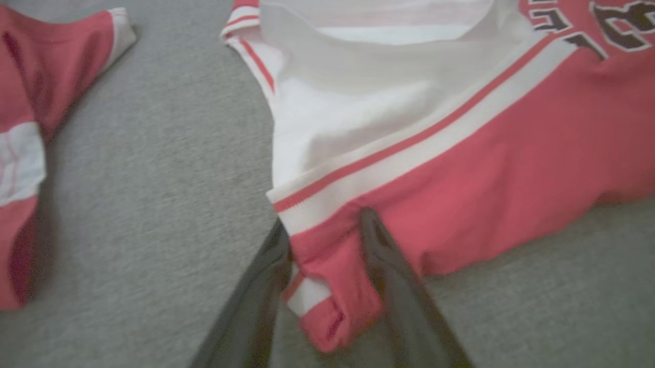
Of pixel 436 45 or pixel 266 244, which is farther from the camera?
pixel 436 45

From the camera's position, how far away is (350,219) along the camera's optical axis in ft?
0.32

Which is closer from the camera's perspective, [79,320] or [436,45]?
[79,320]

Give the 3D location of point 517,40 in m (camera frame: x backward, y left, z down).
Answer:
(-0.112, -0.089, -0.072)

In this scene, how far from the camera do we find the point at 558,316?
0.09 metres

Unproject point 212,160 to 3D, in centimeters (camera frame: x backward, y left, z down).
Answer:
(-11.3, 5.2, -1.6)

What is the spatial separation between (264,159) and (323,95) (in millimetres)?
41

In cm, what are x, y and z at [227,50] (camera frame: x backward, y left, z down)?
(-14.6, 6.0, -8.6)

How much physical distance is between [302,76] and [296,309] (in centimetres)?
10.4

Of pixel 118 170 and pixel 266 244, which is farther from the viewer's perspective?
pixel 118 170

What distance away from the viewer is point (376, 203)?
9.9 cm

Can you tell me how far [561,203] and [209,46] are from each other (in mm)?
195

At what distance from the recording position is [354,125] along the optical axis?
0.10 metres

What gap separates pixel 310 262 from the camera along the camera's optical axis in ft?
0.29

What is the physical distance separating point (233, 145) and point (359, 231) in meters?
0.07

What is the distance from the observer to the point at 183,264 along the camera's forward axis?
3.74 inches

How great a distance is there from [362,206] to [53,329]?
0.415 ft

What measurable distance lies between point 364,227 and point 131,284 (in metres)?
0.09

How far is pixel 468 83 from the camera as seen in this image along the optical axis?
110 millimetres

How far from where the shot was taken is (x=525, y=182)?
0.313ft

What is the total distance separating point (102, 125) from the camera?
126 mm
